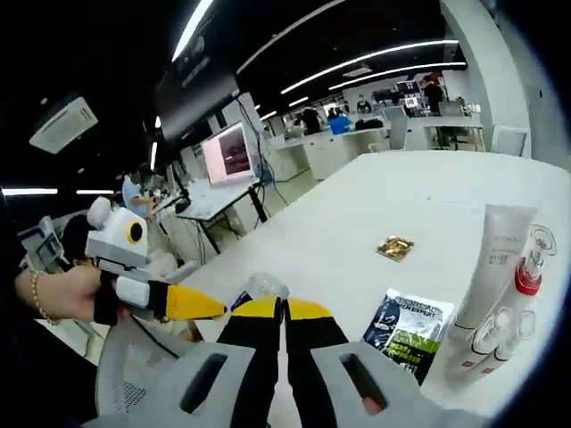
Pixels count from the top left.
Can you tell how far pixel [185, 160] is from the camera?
About 4.666m
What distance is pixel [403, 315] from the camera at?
About 0.200m
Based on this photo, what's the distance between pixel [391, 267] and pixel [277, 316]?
About 0.292m
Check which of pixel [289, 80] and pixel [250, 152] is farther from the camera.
Pixel [289, 80]
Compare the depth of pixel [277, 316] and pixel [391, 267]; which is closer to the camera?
Pixel [277, 316]
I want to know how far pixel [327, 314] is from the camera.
About 0.083m
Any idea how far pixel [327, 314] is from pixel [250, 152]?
About 0.649m
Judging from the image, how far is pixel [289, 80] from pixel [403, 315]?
About 5.435m
